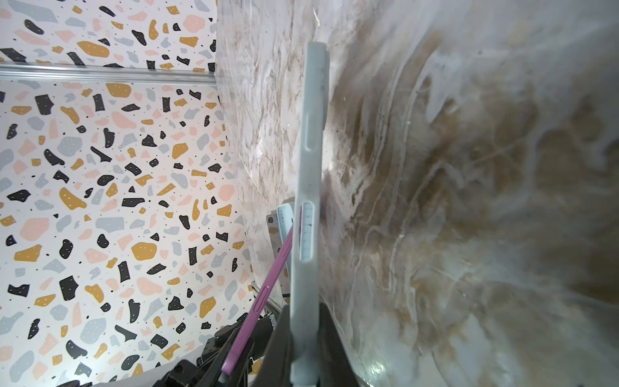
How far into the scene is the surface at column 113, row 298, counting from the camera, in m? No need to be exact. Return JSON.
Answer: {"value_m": 0.63}
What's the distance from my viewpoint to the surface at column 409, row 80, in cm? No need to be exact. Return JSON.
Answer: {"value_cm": 12}
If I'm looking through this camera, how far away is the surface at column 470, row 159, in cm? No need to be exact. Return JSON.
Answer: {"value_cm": 10}
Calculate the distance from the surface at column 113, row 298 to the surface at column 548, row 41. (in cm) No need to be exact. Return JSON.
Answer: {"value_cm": 91}
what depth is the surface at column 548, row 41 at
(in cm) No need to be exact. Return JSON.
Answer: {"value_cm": 7}
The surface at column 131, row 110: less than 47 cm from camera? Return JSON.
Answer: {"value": false}
